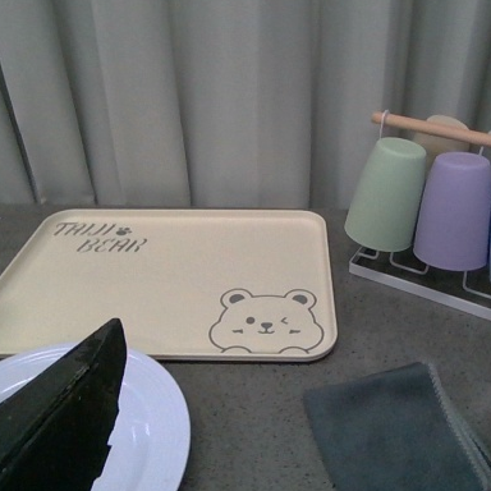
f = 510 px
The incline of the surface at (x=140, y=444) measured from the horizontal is 27°.
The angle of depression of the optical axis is 33°.
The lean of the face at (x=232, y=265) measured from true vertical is 90°.
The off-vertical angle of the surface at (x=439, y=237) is 8°.
